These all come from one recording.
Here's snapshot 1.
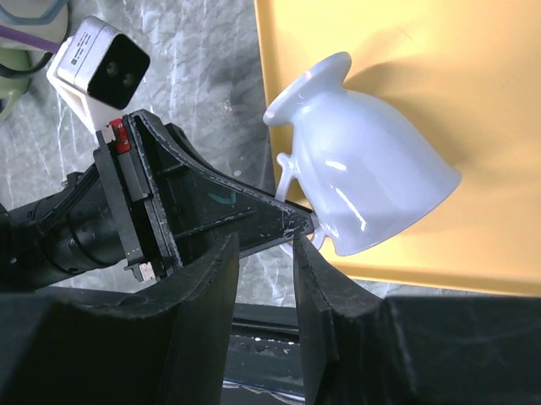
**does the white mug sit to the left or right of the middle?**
right

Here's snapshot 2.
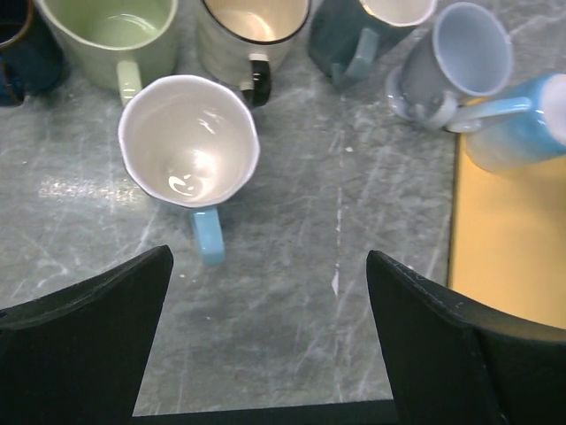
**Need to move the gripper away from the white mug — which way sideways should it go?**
right

